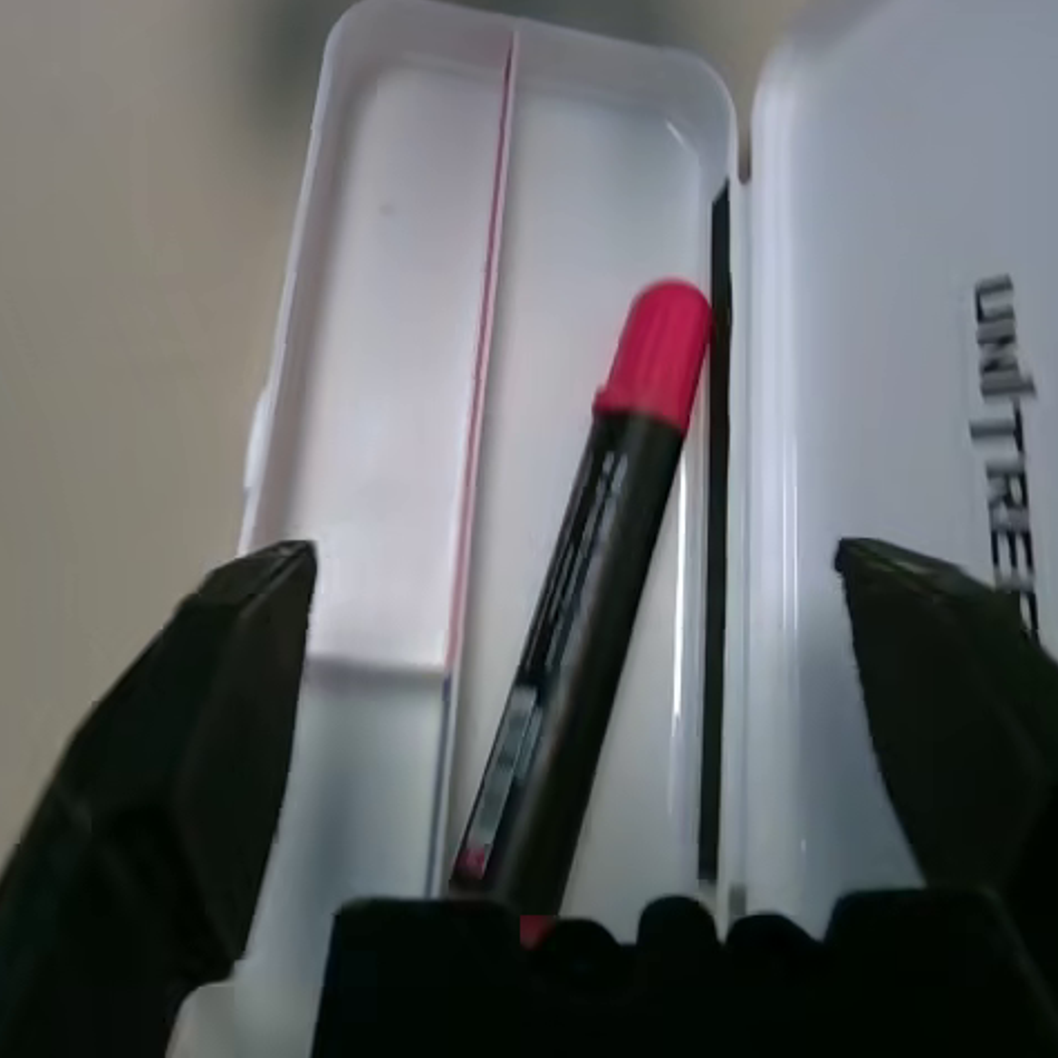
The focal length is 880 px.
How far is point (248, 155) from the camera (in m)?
0.179
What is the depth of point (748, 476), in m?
0.163
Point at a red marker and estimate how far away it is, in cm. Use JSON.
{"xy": [523, 829], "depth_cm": 13.9}
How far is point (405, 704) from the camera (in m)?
0.153
